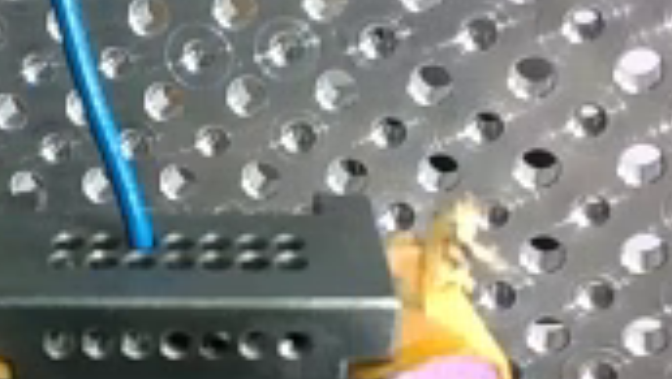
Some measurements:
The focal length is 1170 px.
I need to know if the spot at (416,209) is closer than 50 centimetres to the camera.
yes
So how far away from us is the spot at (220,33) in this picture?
25.6 centimetres
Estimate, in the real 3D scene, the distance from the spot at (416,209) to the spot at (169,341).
15.7 centimetres
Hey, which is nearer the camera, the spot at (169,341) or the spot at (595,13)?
the spot at (169,341)
